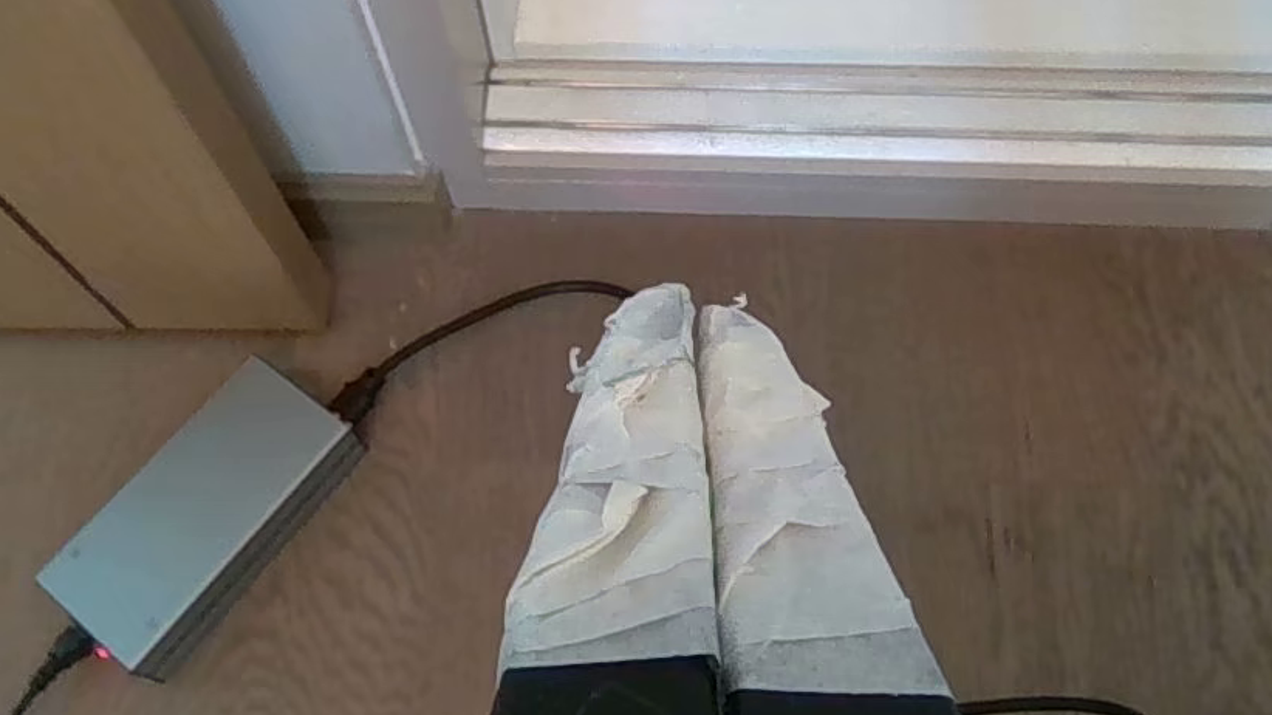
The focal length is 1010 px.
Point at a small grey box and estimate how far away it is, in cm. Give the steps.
Position in the image: (164, 556)
Endpoints: (93, 635), (314, 401)
Apparent span = sqrt((314 - 93)**2 + (635 - 401)**2) = 322 px
Real span ~ 20.7 cm
Depth = focal length * real span / apparent span = 1010 * 20.7 / 322 = 64.9 cm
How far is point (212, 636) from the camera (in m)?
0.709
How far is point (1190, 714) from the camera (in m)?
0.664
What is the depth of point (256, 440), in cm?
71.1
